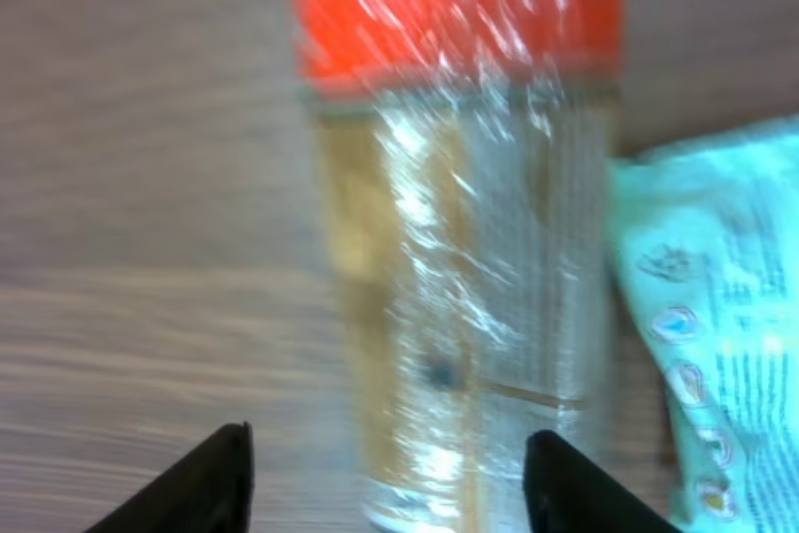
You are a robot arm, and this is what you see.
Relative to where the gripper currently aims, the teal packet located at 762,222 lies 95 millimetres right and 25 millimetres up.
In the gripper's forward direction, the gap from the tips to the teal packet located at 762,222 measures 55 millimetres.
